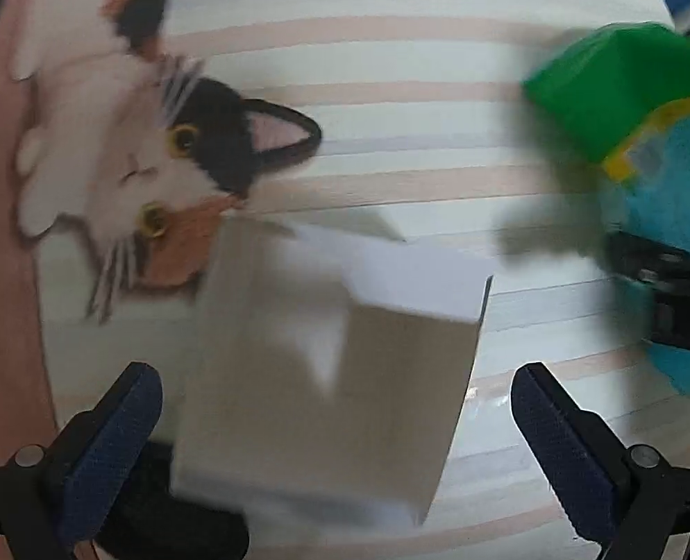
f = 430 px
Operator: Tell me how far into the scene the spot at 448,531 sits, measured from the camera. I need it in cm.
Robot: approximately 20.1 cm
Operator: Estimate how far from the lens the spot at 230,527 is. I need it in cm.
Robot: approximately 19.4 cm
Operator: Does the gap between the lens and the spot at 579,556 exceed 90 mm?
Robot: yes
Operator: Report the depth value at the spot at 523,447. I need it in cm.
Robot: approximately 20.3 cm
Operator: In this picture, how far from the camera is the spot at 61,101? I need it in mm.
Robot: approximately 193 mm
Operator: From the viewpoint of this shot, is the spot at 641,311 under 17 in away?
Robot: yes
